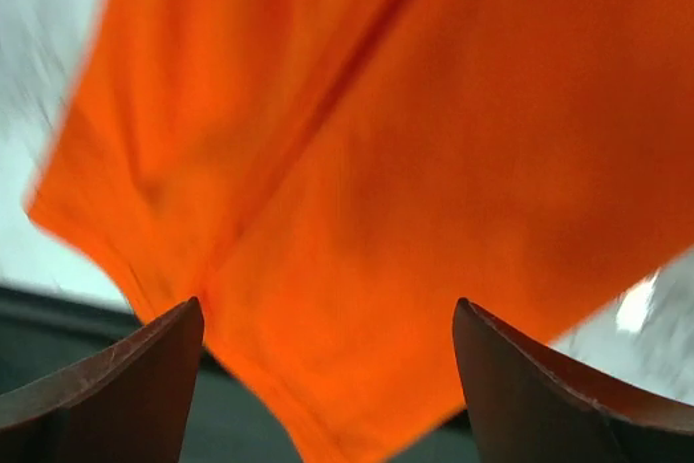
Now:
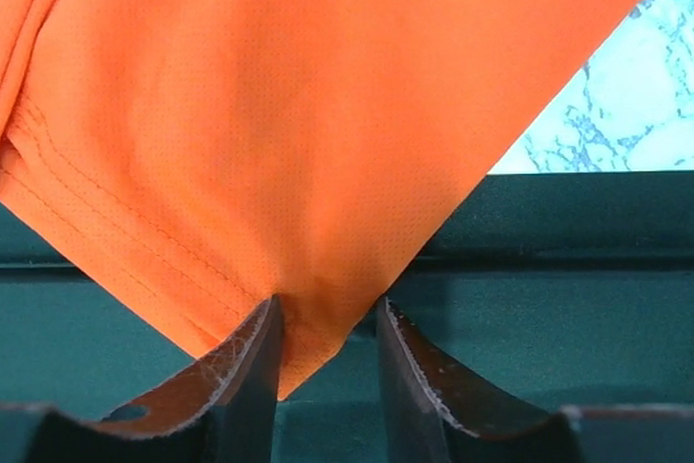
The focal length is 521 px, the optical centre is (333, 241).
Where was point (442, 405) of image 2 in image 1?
on the gripper
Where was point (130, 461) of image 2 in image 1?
on the gripper
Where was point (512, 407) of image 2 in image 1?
on the gripper
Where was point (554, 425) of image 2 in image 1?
on the gripper
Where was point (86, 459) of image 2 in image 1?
on the gripper
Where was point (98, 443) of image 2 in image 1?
on the gripper
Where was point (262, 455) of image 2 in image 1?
on the gripper
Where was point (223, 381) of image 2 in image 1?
on the gripper
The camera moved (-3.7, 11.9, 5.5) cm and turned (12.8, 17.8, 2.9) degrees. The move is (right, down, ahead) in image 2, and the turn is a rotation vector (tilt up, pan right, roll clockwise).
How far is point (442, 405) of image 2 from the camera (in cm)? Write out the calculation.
Match in image 1: it moves with the camera, so can't triangulate
Depth by eye: about 7.6 cm
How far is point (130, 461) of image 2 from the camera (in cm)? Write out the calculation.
Match in image 1: it moves with the camera, so can't triangulate
Depth by eye: about 4.4 cm
